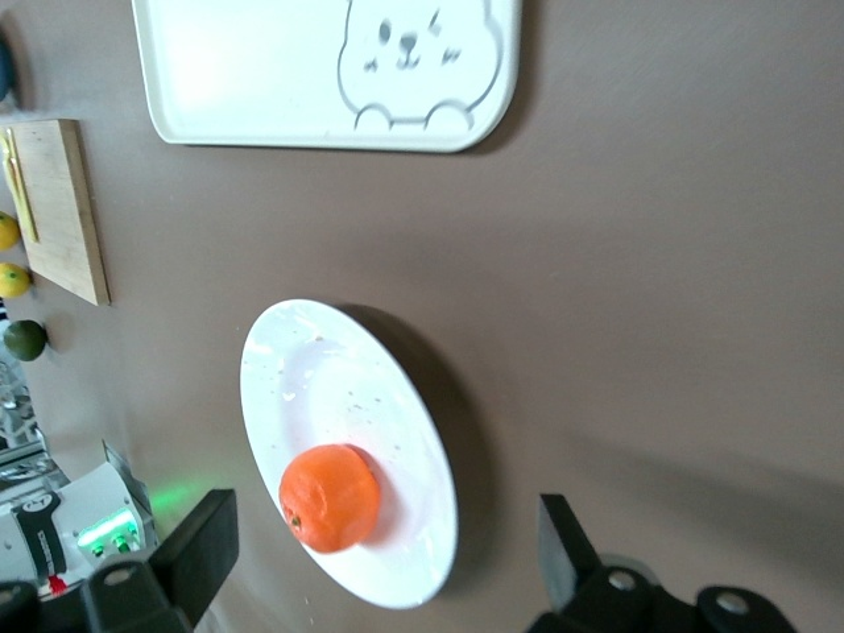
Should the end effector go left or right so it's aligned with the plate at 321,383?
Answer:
Left.
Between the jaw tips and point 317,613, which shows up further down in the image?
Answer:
Point 317,613.
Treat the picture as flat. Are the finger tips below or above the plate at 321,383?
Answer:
Below.
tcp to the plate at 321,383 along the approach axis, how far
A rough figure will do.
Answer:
22cm.
